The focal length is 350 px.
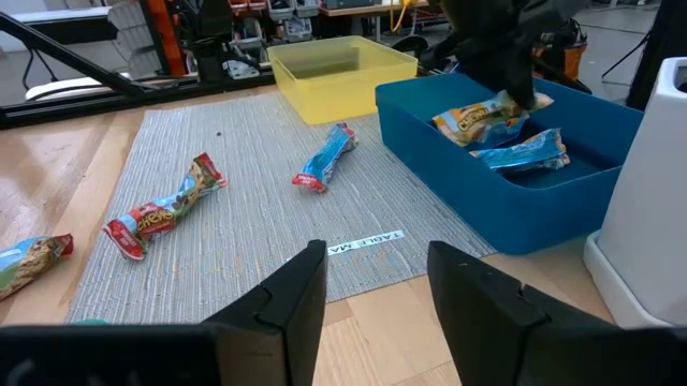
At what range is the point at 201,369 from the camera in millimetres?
36

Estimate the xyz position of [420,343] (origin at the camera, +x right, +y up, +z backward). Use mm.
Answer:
(46, -90, -211)

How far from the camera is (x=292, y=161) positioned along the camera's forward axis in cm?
41.5

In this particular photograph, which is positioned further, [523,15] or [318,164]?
[318,164]

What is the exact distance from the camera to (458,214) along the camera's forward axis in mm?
311

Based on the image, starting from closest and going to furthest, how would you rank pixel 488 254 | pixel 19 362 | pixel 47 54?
pixel 19 362
pixel 488 254
pixel 47 54

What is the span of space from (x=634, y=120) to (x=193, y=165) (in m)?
0.421

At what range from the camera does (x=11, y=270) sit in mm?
263

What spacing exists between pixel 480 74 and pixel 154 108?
54.2 centimetres

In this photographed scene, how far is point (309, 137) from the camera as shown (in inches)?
18.38

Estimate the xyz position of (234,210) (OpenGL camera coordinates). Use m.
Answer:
(-0.107, -0.015, -0.339)

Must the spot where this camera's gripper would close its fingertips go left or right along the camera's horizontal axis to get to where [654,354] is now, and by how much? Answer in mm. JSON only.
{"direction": "right", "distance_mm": 24}

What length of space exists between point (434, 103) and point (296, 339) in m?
0.427

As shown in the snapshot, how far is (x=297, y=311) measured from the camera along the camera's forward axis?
6.4cm

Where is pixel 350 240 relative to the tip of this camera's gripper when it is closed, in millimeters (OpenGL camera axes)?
(-6, -19, -183)

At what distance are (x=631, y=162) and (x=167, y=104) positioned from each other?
661mm

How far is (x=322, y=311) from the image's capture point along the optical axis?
93 mm

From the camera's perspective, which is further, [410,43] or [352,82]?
[410,43]

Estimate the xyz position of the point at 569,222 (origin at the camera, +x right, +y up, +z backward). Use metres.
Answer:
(0.166, -0.020, -0.256)

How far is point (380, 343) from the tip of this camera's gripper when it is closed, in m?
0.127

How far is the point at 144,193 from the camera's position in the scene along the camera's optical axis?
378 mm

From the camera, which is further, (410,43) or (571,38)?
(571,38)

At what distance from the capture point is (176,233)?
0.316 meters

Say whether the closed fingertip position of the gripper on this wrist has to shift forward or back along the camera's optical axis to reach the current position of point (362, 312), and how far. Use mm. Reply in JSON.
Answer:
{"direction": "forward", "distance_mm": 123}

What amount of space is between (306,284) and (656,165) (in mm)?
189

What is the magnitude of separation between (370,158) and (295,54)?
36.2cm

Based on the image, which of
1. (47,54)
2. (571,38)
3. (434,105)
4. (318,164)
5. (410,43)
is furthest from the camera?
(571,38)
